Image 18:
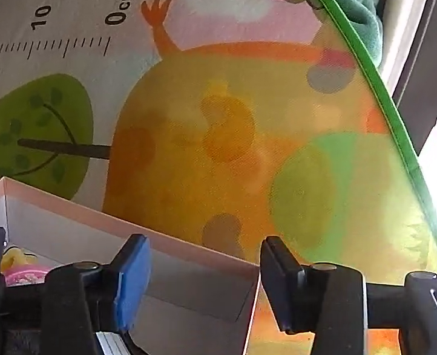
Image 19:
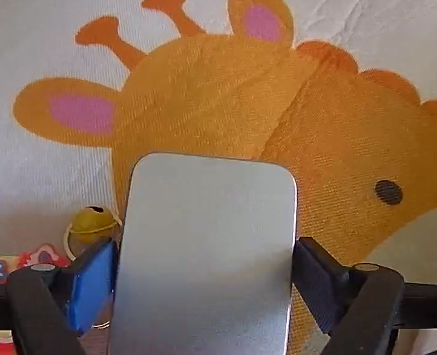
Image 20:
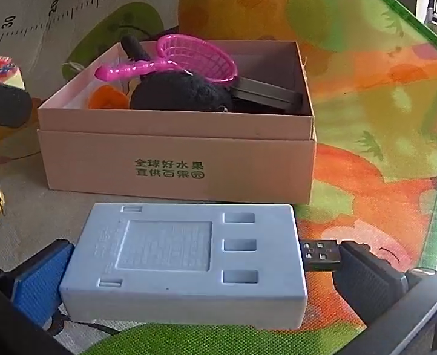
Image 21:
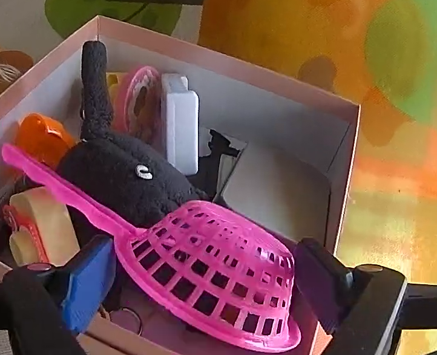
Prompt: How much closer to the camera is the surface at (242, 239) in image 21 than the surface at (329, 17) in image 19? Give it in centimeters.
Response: 9.9 centimetres

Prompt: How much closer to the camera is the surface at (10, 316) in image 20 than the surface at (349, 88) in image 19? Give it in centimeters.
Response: 17.6 centimetres

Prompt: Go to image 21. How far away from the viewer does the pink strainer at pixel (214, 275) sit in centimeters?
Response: 17.1 centimetres

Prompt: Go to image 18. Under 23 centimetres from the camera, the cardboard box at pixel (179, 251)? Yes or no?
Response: no

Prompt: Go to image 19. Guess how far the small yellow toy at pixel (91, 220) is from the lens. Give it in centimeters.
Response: 20.0 centimetres

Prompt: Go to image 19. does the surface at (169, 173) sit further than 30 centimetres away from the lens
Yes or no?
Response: no

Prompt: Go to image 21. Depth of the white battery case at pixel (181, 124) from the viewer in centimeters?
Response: 26.2 centimetres

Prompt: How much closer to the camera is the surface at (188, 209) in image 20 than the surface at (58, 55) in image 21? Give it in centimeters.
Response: 12.3 centimetres

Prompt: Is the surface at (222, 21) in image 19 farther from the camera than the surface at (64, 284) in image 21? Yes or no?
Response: yes

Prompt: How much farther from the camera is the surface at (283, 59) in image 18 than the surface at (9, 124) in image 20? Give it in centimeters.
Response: 18.2 centimetres

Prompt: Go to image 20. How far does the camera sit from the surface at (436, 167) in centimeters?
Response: 34.9 centimetres

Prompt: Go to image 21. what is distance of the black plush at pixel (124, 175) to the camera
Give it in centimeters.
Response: 20.7 centimetres

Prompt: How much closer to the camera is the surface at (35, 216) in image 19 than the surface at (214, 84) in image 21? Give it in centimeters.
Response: 9.8 centimetres

